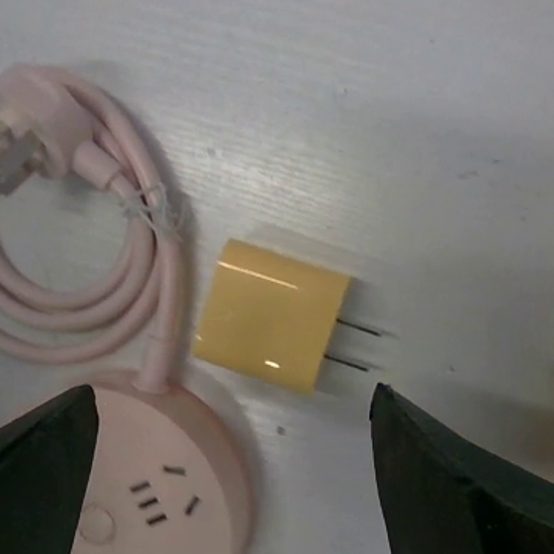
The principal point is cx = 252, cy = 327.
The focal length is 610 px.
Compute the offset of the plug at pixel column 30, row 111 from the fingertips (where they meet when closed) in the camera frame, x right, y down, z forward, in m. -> (-0.065, -0.087, 0.040)
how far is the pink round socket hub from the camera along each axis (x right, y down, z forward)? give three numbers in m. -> (-0.030, 0.070, 0.207)
